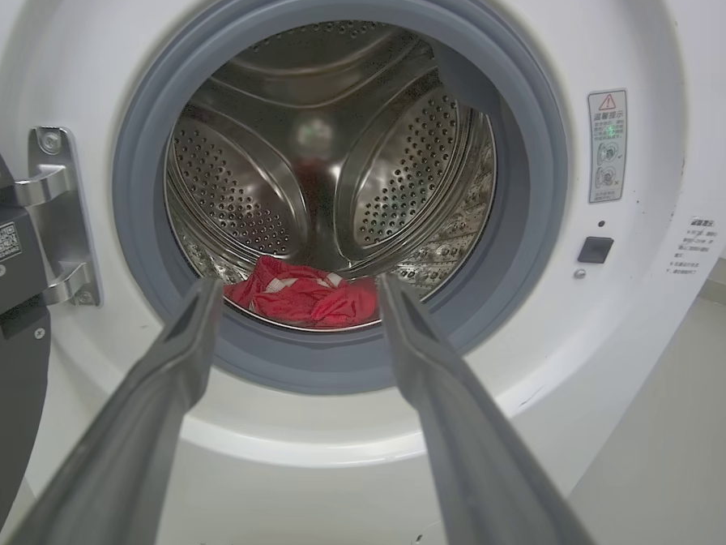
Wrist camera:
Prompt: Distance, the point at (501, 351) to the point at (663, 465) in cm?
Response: 62.3 cm.

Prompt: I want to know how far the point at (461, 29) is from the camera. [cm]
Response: 24.8 cm.

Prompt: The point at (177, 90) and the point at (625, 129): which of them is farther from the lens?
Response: The point at (625, 129).

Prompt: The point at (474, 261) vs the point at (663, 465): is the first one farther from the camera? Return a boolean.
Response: False

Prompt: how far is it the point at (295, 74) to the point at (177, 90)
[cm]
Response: 38.6 cm.

